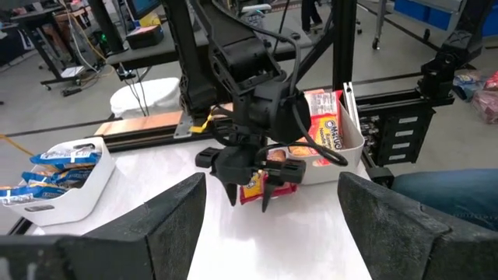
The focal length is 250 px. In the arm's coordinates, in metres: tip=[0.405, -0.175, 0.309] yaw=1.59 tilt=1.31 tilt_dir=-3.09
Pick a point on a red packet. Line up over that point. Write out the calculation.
Red packet: at (255, 187)
Spot straight below the gripper: below the picture
Offset right in the picture ≈ -0.036 m
Offset up in the picture ≈ 0.251 m
Picture right, in the arm's axes = (cos(yaw), sin(yaw)) = (cos(1.59), sin(1.59)) = (-0.019, 1.000)
Picture up, in the arm's axes = (-sin(yaw), cos(yaw)) = (-1.000, -0.019)
Move = offset right · picture right + offset up · picture up = -0.036 · (-0.019, 1.000) + 0.251 · (-1.000, -0.019) = (-0.250, -0.041) m
Target = tip + move = (0.405, -0.175) + (-0.250, -0.041) = (0.155, -0.216) m
Length of the move = √((-0.250)² + (-0.041)²) = 0.253 m
Already lined up (within 0.02 m)? 0.253 ≥ 0.02, so no
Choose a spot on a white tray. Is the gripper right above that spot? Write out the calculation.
White tray: at (354, 136)
Spot straight below the gripper: below the picture
Offset right in the picture ≈ 0.164 m
Offset up in the picture ≈ 0.333 m
Picture right, in the arm's axes = (cos(yaw), sin(yaw)) = (cos(1.59), sin(1.59)) = (-0.019, 1.000)
Picture up, in the arm's axes = (-sin(yaw), cos(yaw)) = (-1.000, -0.019)
Move = offset right · picture right + offset up · picture up = 0.164 · (-0.019, 1.000) + 0.333 · (-1.000, -0.019) = (-0.336, 0.158) m
Target = tip + move = (0.405, -0.175) + (-0.336, 0.158) = (0.069, -0.017) m
Length of the move = √((-0.336)² + 0.158²) = 0.371 m
Lined up (within 0.02 m)? 0.371 ≥ 0.02, so no
